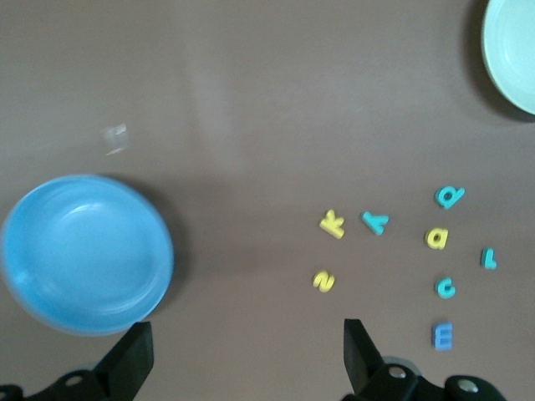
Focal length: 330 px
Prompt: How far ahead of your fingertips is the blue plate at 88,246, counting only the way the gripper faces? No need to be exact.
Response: 0.24 m

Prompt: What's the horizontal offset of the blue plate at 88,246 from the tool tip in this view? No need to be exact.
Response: Left 0.22 m

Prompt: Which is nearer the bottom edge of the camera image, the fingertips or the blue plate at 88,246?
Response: The fingertips

